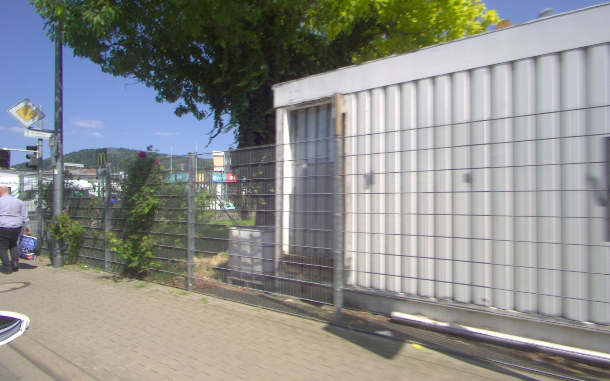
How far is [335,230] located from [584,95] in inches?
107

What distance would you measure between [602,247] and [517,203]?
708mm

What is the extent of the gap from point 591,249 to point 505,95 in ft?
5.12

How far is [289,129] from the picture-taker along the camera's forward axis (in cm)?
460

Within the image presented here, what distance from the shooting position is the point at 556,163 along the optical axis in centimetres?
287

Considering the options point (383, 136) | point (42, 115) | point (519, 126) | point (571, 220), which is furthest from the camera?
point (42, 115)

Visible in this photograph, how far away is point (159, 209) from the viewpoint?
5461 mm

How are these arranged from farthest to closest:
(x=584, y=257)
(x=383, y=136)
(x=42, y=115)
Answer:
(x=42, y=115)
(x=383, y=136)
(x=584, y=257)

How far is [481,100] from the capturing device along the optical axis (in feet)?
10.6

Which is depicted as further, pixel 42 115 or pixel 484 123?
pixel 42 115

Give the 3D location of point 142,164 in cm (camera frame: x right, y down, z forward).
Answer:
(-298, -56, 572)

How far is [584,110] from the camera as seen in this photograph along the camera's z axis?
2.39 meters

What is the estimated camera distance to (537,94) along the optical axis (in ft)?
9.87

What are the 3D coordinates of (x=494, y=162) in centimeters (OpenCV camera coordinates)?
(188, -33, 311)

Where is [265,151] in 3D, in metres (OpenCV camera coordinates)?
(-0.93, -1.01, 7.31)

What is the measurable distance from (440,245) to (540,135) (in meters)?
1.39

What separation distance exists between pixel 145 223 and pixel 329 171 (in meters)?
3.55

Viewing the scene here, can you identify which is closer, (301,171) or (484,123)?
(484,123)

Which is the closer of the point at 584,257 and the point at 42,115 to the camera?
the point at 584,257

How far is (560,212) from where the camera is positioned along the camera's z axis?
9.37 ft

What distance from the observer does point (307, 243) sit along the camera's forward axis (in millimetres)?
4472

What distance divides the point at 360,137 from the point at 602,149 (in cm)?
228

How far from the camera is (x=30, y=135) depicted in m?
9.85
